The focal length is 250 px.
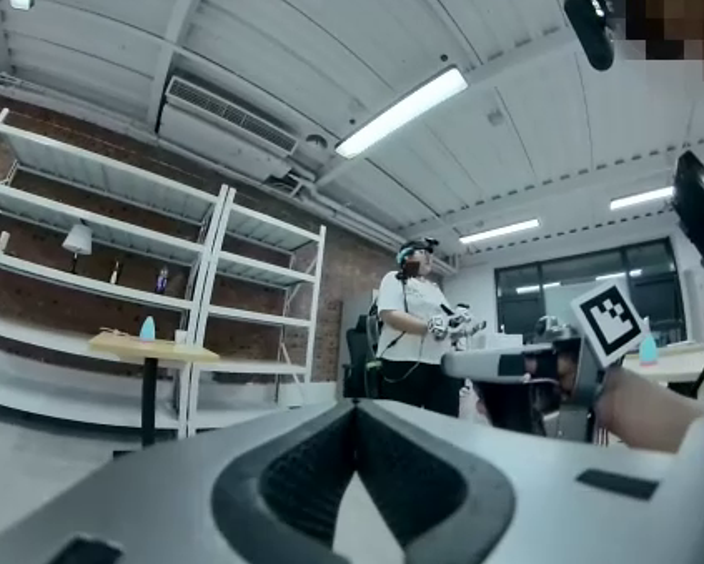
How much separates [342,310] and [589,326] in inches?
127.54

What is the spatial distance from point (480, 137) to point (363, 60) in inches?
54.04

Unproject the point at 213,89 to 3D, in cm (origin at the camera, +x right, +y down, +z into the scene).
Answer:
(-122.5, -168.7, 171.4)

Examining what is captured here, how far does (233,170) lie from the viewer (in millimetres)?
2440

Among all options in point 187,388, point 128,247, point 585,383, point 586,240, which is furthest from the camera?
point 586,240

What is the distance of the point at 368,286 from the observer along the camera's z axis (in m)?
3.790

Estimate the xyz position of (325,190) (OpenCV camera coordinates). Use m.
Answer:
(-0.370, -1.258, 3.311)

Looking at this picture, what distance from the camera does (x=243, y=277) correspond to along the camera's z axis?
246.9cm

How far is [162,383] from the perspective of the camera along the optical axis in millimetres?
1826

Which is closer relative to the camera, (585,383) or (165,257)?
(585,383)

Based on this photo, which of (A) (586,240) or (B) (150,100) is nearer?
(B) (150,100)

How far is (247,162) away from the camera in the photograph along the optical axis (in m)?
2.339

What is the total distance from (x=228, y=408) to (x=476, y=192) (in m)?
3.757

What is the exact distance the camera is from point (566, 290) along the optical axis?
373.6 cm

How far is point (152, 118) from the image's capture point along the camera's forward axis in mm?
1756

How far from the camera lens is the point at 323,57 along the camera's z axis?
1.525 m

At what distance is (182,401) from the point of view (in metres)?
1.439

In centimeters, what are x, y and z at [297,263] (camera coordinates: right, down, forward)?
(-67.3, -22.3, 302.5)

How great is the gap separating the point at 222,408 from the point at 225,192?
1.838 meters

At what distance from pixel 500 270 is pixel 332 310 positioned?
373.0 centimetres

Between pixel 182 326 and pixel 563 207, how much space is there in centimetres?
495.1

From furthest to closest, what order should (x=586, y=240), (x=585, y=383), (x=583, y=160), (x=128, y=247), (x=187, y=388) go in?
1. (x=586, y=240)
2. (x=583, y=160)
3. (x=128, y=247)
4. (x=187, y=388)
5. (x=585, y=383)

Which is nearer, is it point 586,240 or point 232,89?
point 232,89
